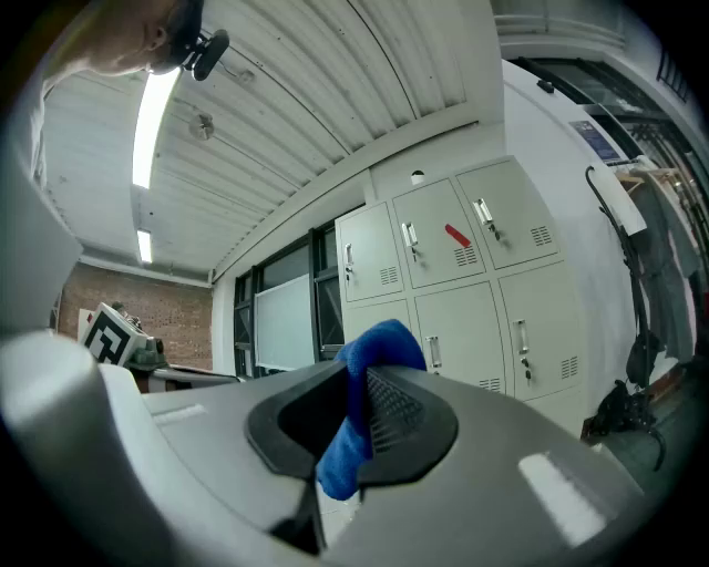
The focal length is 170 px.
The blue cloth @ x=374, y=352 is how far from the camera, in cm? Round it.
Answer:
About 10 cm from the camera.
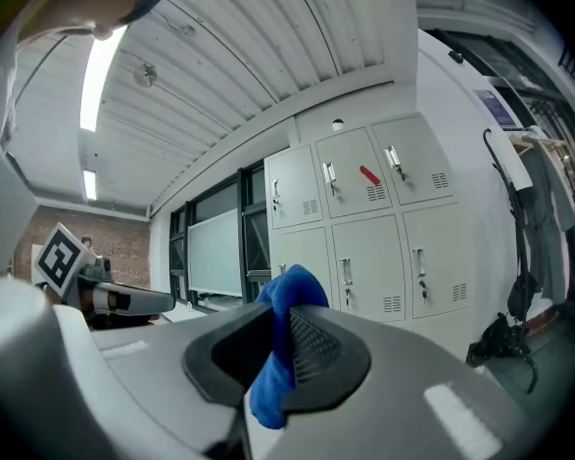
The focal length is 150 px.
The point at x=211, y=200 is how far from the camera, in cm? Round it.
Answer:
About 254 cm from the camera.
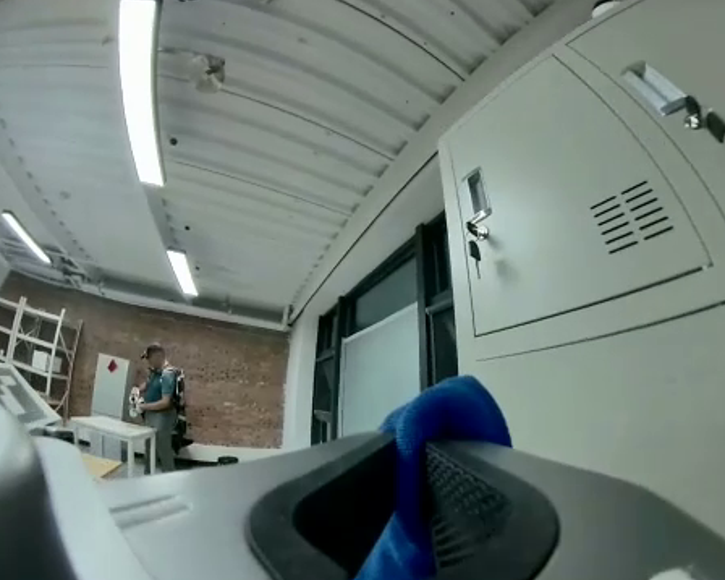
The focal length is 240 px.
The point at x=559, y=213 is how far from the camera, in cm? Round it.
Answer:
About 21 cm from the camera.
